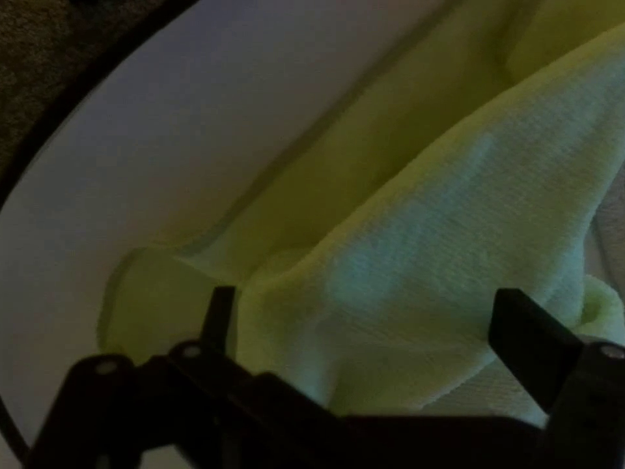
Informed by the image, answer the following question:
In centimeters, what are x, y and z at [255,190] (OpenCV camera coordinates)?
(-2.3, -1.8, 18.9)

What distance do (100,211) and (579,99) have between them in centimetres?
16.8

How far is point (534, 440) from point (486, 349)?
0.293 ft

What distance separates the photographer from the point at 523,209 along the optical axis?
160 millimetres

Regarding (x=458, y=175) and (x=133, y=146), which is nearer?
(x=458, y=175)

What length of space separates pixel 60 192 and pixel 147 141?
3.8 cm

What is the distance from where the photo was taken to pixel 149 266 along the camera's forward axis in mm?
189

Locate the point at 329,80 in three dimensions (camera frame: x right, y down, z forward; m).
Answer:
(0.006, -0.058, 0.181)

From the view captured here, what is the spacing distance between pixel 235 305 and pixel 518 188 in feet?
0.331

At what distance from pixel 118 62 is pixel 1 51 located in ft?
2.877

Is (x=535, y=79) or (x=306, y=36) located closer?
(x=535, y=79)

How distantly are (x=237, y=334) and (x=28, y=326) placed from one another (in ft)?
0.313

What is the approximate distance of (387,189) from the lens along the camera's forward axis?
0.511ft

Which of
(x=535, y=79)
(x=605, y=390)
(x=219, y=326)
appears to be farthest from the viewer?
(x=535, y=79)

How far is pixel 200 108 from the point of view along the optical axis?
17.5cm

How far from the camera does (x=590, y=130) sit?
15.5 centimetres

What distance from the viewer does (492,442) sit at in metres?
0.091

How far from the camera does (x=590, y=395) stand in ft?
0.317

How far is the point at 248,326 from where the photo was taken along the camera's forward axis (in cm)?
16.0

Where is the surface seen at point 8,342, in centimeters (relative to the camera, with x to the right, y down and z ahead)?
(-12.5, 4.4, 18.7)

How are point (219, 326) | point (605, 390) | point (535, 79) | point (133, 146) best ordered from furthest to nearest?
point (133, 146) > point (535, 79) > point (219, 326) > point (605, 390)

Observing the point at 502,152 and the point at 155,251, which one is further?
the point at 155,251

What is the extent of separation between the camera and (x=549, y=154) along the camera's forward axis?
0.156m
